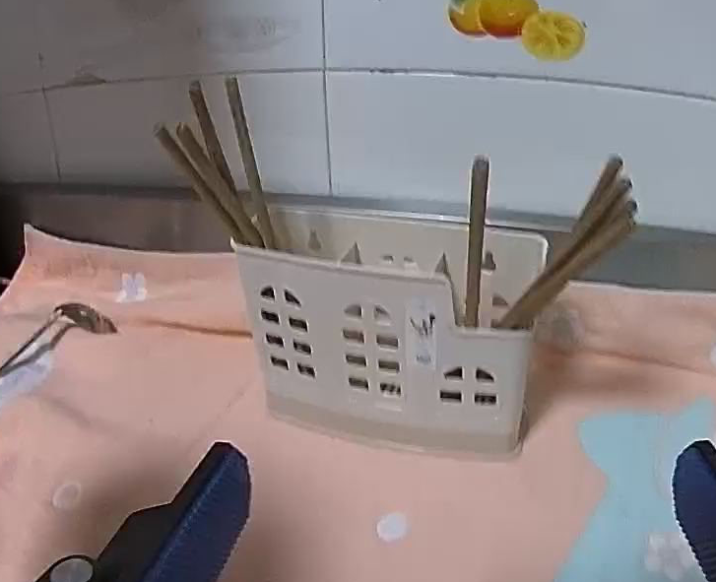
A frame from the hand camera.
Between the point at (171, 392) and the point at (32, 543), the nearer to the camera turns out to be the point at (32, 543).
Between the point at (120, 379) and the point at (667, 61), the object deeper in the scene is the point at (120, 379).
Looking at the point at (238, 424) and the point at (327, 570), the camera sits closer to the point at (327, 570).
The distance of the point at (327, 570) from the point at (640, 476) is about nine inches.
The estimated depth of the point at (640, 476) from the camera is fourteen inches.
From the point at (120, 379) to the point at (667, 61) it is twenty inches.
